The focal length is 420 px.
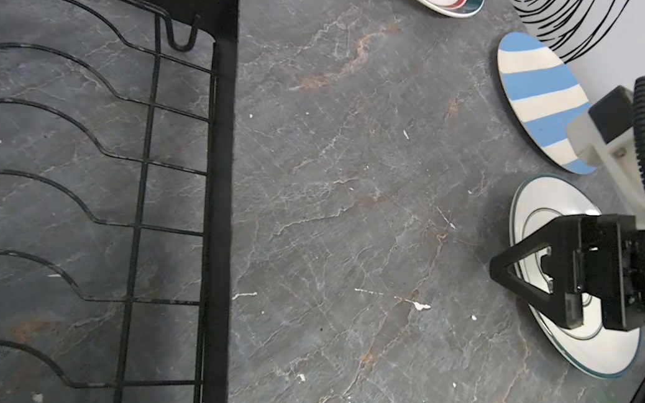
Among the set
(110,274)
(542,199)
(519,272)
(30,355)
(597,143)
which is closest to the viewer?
(30,355)

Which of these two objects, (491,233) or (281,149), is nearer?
(281,149)

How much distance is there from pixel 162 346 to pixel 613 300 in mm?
253

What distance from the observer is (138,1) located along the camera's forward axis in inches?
10.83

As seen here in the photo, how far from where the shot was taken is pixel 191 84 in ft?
0.98

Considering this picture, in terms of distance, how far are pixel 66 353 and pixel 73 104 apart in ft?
0.42

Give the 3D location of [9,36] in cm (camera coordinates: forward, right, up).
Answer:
(25.9, -16.6, 8.2)

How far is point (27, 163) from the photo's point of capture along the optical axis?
23.7 cm

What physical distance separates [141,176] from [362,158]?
0.17m

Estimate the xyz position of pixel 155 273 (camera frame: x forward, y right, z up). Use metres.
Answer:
(0.242, -0.088, -0.037)

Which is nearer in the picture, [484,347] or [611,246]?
[611,246]

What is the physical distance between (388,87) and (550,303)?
232 millimetres

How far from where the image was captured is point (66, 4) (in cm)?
28.1

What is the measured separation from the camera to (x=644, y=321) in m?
0.23

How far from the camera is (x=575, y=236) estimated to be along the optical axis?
0.770ft

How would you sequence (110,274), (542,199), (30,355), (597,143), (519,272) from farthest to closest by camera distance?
(542,199) → (519,272) → (597,143) → (110,274) → (30,355)

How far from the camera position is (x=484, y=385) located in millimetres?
306

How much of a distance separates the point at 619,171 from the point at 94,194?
0.32 meters

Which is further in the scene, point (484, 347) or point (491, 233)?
point (491, 233)

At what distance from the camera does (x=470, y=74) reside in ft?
1.53

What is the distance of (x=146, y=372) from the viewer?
221mm

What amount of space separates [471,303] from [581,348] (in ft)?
0.43

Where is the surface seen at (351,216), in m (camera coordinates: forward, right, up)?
(0.316, 0.024, -0.011)
